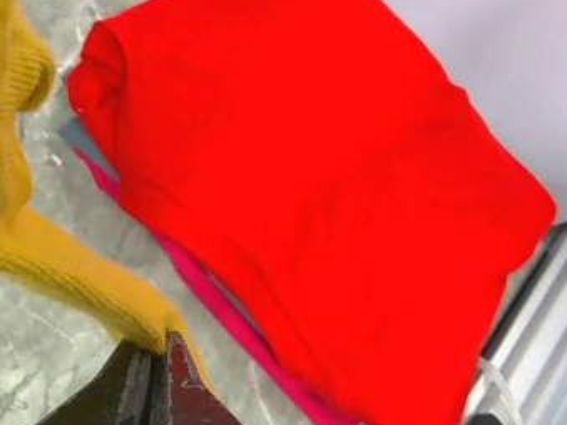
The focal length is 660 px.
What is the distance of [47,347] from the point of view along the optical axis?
1.049 ft

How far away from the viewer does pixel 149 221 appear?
13.18 inches

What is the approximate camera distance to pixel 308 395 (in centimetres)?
37.7

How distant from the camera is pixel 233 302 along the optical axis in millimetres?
364

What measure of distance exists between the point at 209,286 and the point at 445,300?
14.6 cm

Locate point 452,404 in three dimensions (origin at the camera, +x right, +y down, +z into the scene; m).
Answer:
(0.098, 0.113, 0.393)

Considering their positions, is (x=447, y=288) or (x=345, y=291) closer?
(x=345, y=291)

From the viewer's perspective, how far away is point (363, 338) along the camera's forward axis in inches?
14.75

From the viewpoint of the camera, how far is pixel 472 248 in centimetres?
42.8

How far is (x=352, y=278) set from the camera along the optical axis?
0.38 m

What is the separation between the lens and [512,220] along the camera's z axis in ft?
1.47

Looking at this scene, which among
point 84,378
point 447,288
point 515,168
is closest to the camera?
point 84,378

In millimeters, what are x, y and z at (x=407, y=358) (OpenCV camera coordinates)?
(70, 84, 384)

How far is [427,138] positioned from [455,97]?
1.43 inches

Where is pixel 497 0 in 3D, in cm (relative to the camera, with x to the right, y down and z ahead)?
(14.2, -14.2, 48.0)

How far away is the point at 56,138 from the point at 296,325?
0.17 m

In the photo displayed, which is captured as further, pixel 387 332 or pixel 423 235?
pixel 423 235

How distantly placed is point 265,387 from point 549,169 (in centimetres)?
30.2

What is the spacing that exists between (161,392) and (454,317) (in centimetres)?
33.5

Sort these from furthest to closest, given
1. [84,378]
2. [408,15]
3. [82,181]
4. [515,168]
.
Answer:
[408,15] → [515,168] → [82,181] → [84,378]

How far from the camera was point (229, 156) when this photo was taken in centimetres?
35.7

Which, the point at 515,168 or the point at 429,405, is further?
the point at 515,168

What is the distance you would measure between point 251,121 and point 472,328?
0.19 metres
